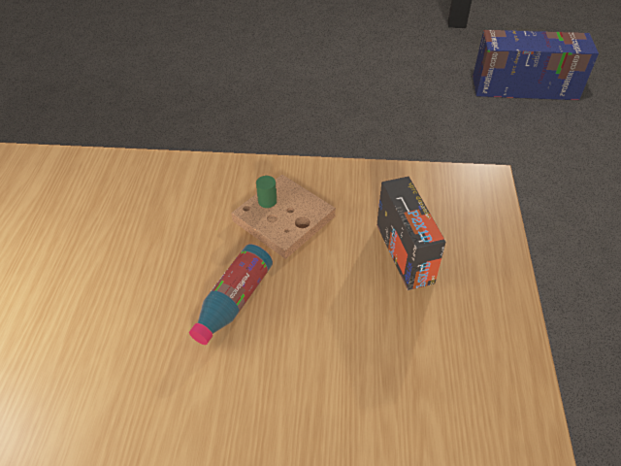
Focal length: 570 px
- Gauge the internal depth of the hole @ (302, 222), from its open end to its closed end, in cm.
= 1.8
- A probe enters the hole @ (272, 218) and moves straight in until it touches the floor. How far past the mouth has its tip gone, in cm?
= 0.4
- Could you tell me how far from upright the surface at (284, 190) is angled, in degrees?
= 90
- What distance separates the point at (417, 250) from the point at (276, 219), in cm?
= 25.1
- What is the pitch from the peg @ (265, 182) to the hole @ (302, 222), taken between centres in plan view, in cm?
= 7.5
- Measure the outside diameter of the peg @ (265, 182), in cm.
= 3.2
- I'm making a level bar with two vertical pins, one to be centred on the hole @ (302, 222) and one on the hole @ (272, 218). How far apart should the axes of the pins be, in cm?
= 5.0
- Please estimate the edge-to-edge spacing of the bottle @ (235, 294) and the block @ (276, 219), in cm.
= 3.1
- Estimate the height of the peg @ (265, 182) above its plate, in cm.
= 4.3
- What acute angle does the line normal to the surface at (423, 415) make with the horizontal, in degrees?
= 90
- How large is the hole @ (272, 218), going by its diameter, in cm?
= 1.8
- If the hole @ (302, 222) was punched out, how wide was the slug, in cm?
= 2.5
